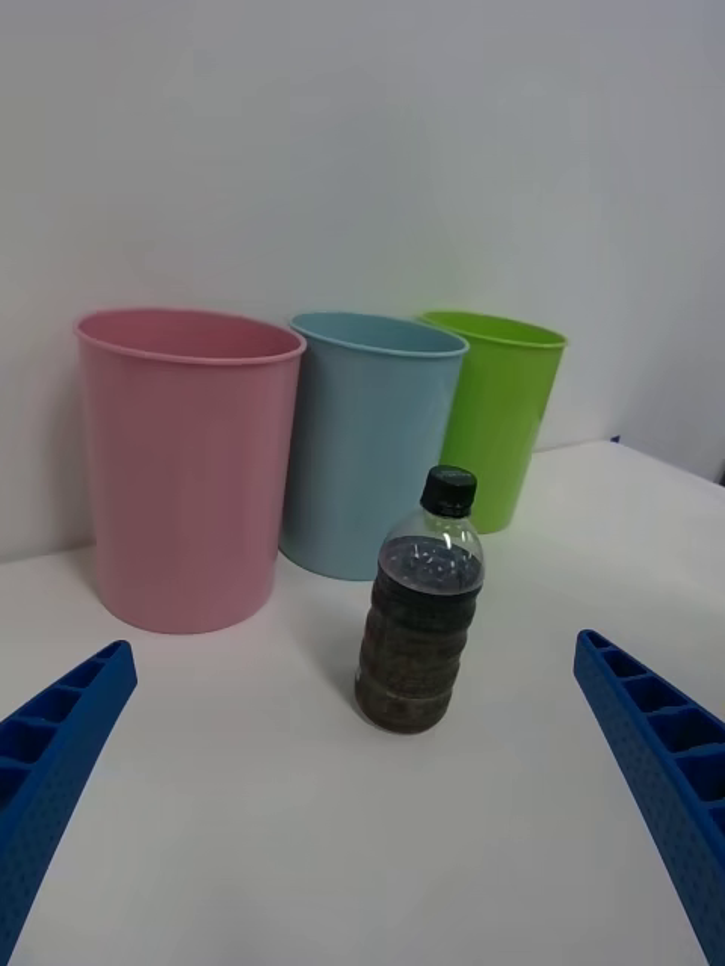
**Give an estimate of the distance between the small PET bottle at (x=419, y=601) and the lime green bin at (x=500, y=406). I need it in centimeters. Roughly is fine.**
About 31 centimeters apart.

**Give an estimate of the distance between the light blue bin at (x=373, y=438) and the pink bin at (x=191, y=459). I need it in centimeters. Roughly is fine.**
About 16 centimeters apart.

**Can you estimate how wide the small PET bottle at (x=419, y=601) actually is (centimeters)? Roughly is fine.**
Just about 7 centimeters.

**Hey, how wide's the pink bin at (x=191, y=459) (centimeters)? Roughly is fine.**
About 14 centimeters across.

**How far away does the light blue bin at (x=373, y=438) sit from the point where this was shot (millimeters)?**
That's 492 millimeters.

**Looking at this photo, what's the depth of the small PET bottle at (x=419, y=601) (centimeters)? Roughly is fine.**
Roughly 36 centimeters.

